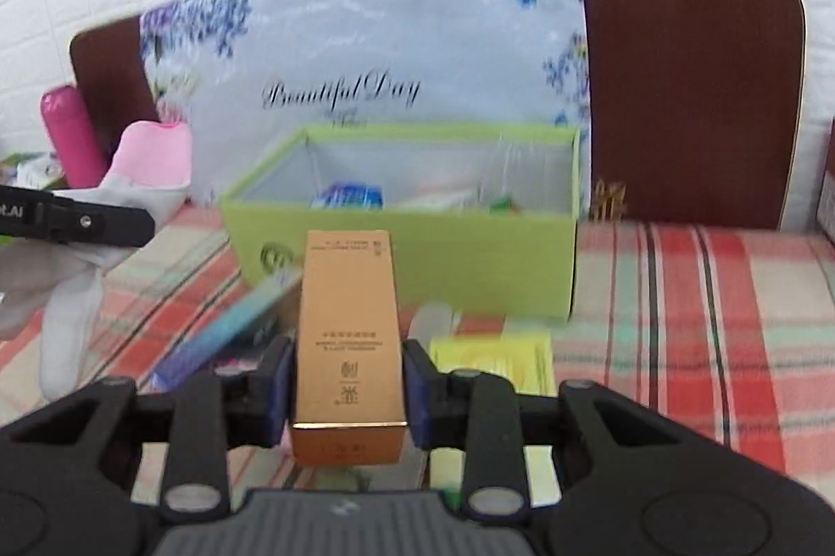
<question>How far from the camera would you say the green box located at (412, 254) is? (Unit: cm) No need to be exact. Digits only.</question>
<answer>36</answer>
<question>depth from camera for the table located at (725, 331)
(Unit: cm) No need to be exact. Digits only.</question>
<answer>29</answer>
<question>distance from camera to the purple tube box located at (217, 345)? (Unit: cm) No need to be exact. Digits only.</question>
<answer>34</answer>
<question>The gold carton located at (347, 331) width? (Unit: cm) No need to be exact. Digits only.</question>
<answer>3</answer>
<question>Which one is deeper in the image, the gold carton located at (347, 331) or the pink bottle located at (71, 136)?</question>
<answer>pink bottle</answer>
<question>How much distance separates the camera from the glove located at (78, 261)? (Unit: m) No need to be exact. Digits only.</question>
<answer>0.20</answer>
